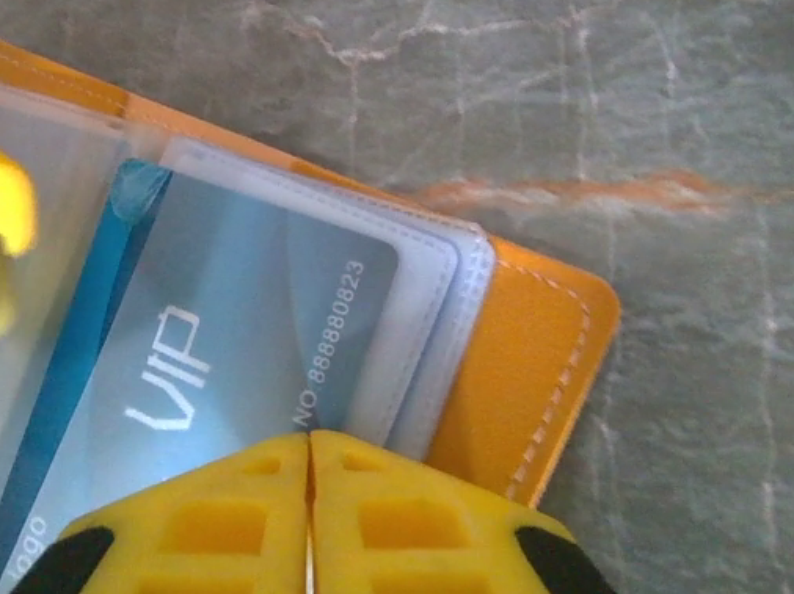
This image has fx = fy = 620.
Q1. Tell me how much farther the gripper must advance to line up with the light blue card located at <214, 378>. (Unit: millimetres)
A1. 11 millimetres.

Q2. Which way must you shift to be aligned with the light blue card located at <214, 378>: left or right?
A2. Left.

